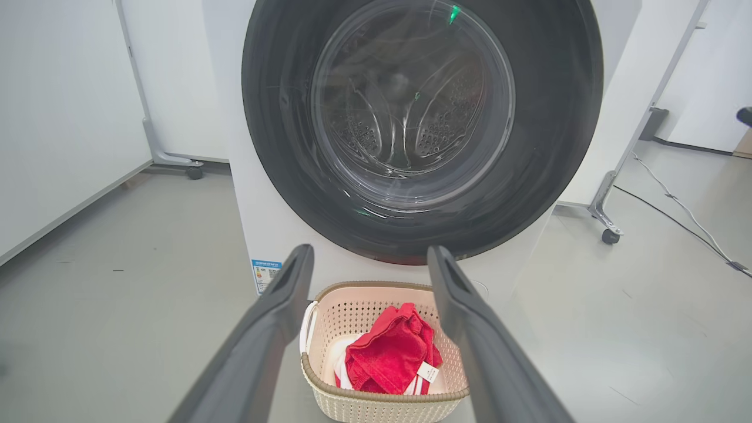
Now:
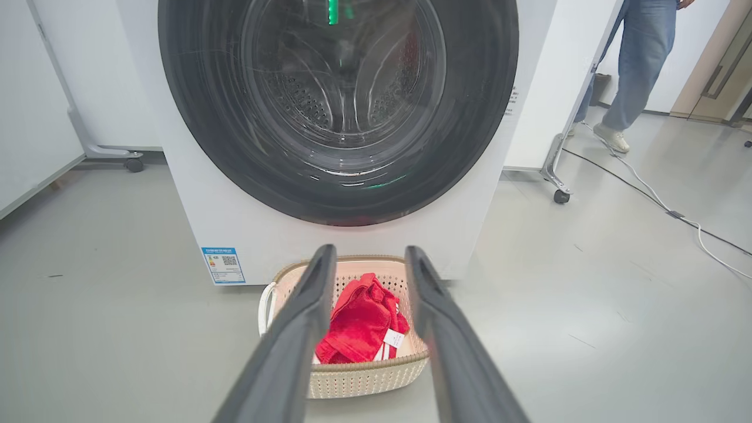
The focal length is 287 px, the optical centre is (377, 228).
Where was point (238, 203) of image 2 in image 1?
[290, 222]
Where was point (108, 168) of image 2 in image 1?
[171, 174]
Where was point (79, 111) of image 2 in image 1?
[153, 122]
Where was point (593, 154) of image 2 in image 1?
[646, 193]
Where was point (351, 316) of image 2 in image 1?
[387, 344]
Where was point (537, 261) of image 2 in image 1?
[580, 305]
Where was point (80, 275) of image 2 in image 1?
[140, 271]
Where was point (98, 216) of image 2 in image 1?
[159, 218]
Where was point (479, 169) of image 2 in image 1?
hidden
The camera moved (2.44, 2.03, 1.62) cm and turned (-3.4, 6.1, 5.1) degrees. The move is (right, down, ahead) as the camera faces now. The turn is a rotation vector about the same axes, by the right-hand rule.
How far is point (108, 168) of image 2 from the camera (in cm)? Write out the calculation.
Same point in image 1: (171, 174)
Lens distortion: too large to triangulate
Depth ~ 107.5 cm
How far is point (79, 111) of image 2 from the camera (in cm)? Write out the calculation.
Same point in image 1: (153, 122)
Lens distortion: too large to triangulate
Depth ~ 93.2 cm
